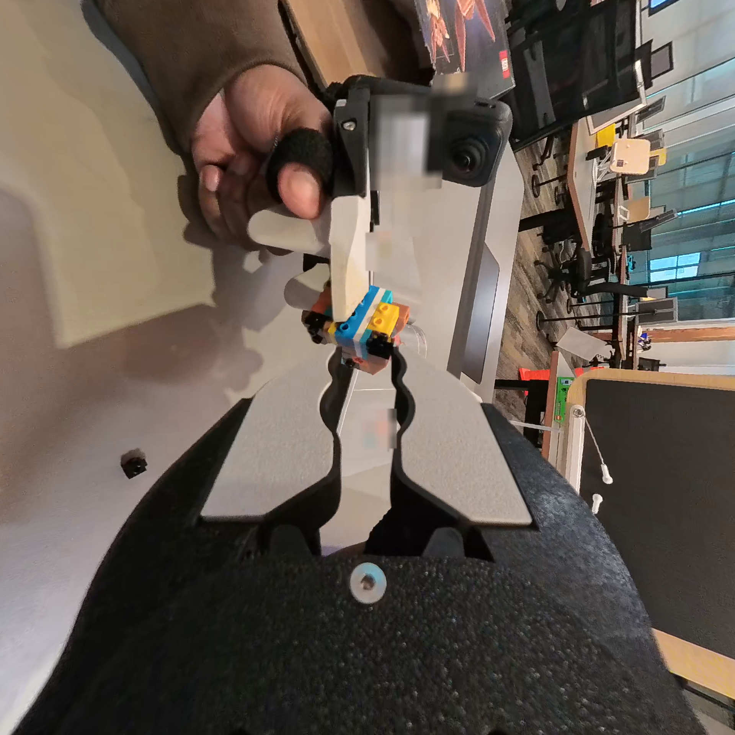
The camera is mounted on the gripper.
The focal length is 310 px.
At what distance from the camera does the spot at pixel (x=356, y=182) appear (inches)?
5.5 inches
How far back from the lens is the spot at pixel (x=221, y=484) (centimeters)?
6.9 centimeters
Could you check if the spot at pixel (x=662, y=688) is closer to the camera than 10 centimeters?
yes
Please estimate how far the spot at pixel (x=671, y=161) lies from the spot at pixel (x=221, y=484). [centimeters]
735.6 centimeters
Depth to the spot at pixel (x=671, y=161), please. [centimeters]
474.0 centimeters
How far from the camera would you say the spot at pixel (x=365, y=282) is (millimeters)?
144 millimeters
